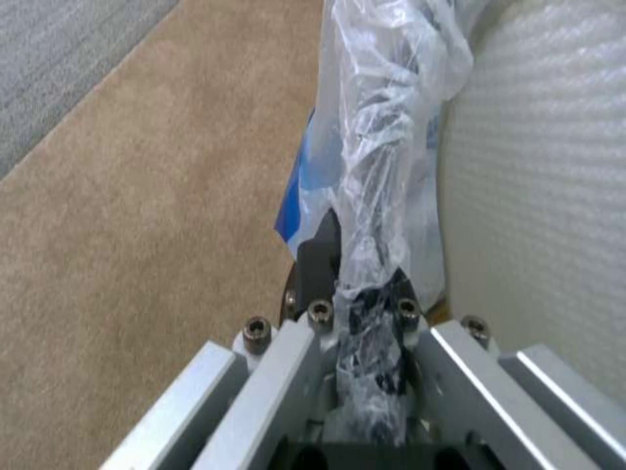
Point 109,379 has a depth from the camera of 381 mm.
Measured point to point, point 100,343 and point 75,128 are 322 mm apart.
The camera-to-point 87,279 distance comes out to 431 mm.
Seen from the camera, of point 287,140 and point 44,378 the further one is point 287,140.
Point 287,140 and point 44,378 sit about 453 mm from each other.
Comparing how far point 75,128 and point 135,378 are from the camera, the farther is point 75,128.
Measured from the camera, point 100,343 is 398 mm away.
